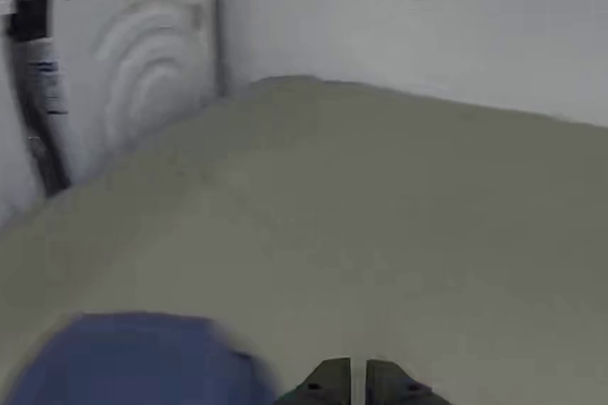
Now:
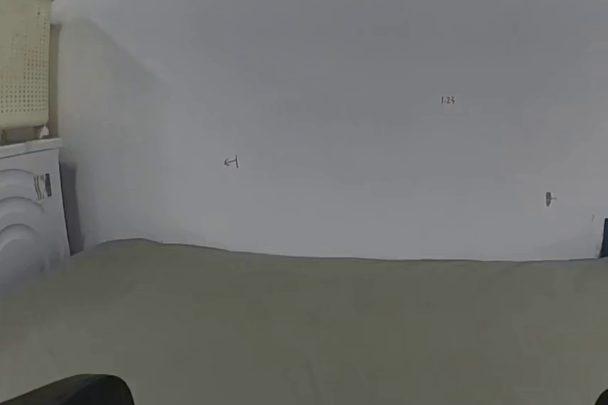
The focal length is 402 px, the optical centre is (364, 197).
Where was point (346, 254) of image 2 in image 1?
[536, 111]
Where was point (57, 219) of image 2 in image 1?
[207, 56]
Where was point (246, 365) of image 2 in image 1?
[509, 218]
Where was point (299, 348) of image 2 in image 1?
[553, 204]
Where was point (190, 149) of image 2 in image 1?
out of view
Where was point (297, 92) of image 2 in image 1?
out of view
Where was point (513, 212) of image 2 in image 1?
out of view
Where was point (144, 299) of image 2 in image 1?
[346, 138]
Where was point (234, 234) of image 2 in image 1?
[416, 77]
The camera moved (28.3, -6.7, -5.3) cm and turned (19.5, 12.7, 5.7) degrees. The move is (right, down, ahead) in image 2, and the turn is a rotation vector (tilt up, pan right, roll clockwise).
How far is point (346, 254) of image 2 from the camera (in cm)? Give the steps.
Same point in image 1: (536, 111)
Lens distortion: too large to triangulate
Depth ≈ 120.4 cm
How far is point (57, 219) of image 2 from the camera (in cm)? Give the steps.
Same point in image 1: (207, 56)
Lens distortion: too large to triangulate
Depth ≈ 105.4 cm
